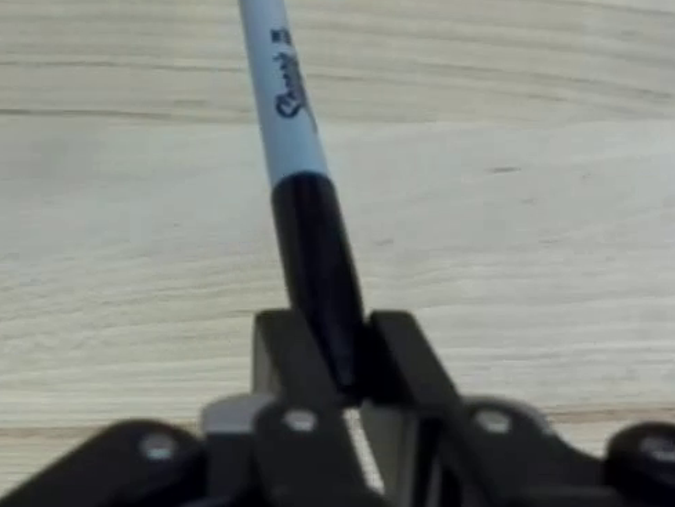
1. Locate the marker with one point. Format: JSON
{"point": [289, 104]}
